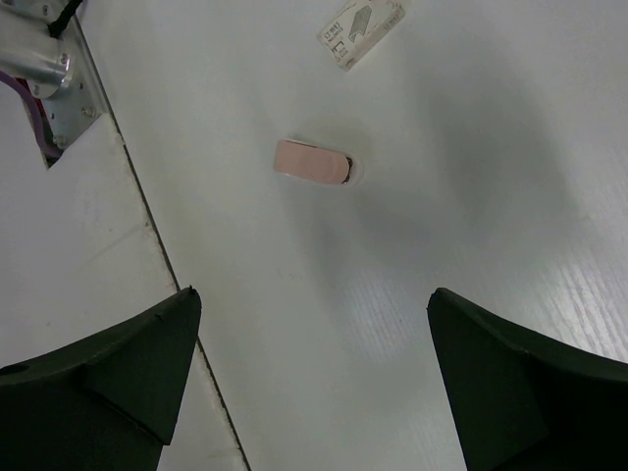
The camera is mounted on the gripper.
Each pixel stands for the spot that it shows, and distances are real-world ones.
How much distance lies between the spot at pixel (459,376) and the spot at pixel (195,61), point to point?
34.0 centimeters

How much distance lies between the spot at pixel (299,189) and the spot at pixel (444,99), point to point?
12.5 centimeters

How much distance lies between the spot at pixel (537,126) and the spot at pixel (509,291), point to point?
10.5 centimeters

